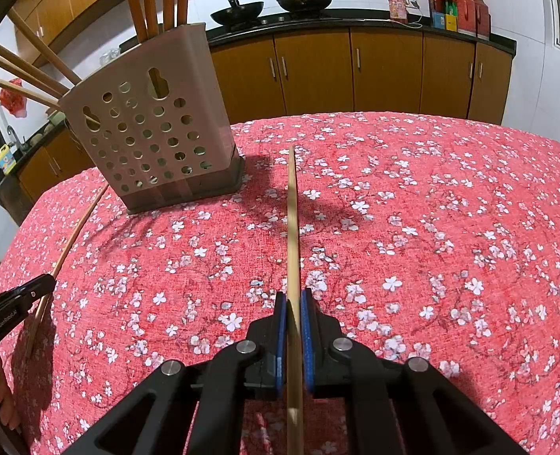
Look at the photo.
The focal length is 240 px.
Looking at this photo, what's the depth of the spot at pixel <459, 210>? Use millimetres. The depth is 150 mm.
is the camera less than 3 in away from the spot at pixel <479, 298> no
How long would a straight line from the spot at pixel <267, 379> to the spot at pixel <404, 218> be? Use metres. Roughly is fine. About 0.14 m, straight-line.
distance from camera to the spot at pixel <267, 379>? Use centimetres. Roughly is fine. Approximately 6 cm.
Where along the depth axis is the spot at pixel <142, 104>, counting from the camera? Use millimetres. Somewhere near 138 mm.
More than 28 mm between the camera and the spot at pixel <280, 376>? yes
